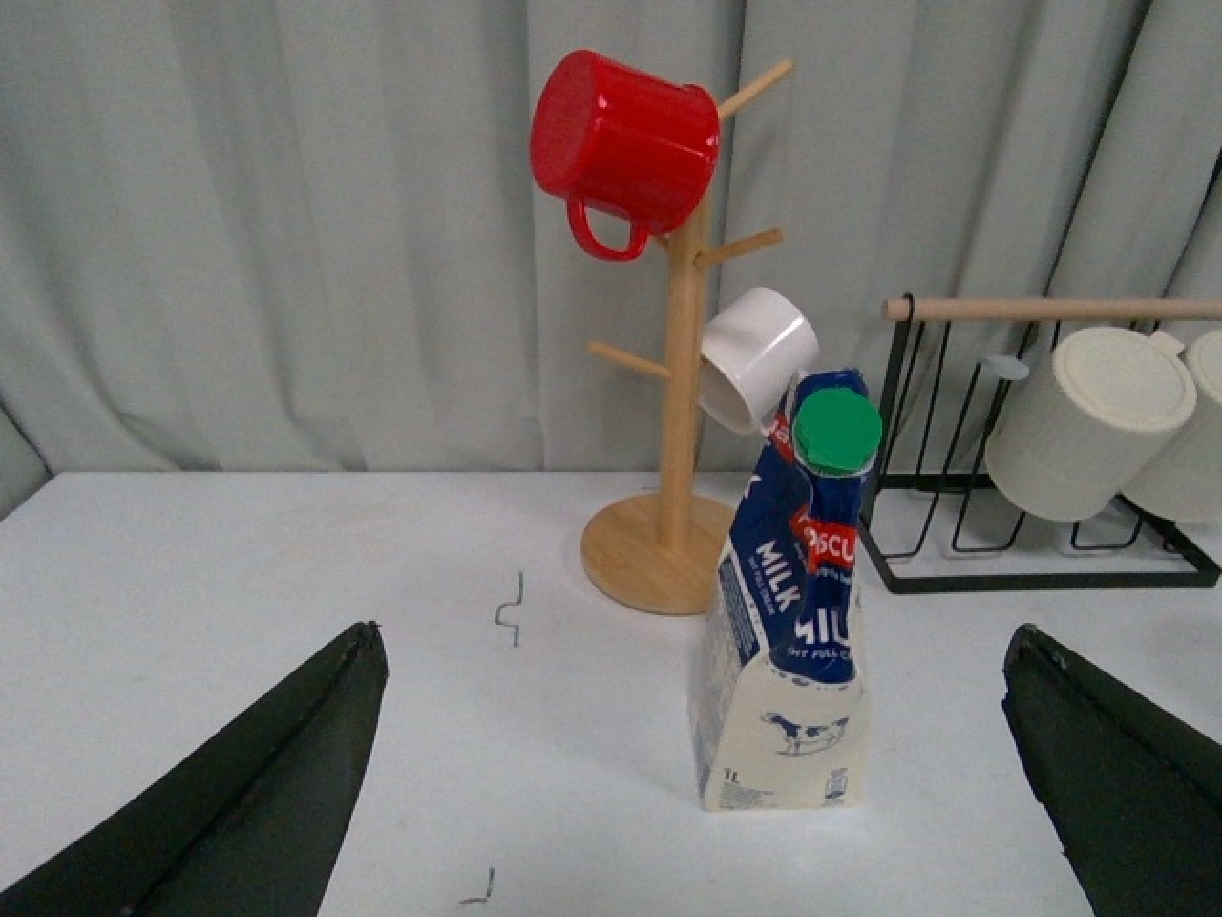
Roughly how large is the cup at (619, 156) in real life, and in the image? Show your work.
Actual span ≈ 8.4 cm
Endpoints: (588, 252), (646, 74)
Span in pixels = √((646 − 588)² + (252 − 74)²) = 187 px
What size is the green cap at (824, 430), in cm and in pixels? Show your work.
Actual span ≈ 3.0 cm
Endpoints: (793, 430), (881, 430)
Span in pixels = 881 − 793 = 88 px
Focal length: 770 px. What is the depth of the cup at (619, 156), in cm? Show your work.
Depth = focal length × actual span ÷ span in pixels = 770 × 8.4 ÷ 187 = 34.6 cm
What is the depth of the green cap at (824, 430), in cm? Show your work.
Depth = focal length × actual span ÷ span in pixels = 770 × 3.0 ÷ 88 = 26.2 cm
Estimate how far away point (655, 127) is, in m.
0.348
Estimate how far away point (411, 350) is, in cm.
54.3
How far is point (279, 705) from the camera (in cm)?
8.0
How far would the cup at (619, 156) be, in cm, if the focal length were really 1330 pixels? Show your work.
Depth = focal length × actual span ÷ span in pixels = 1330 × 8.4 ÷ 187 = 59.7 cm
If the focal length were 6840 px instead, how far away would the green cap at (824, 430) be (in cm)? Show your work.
Depth = focal length × actual span ÷ span in pixels = 6840 × 3.0 ÷ 88 = 233.2 cm
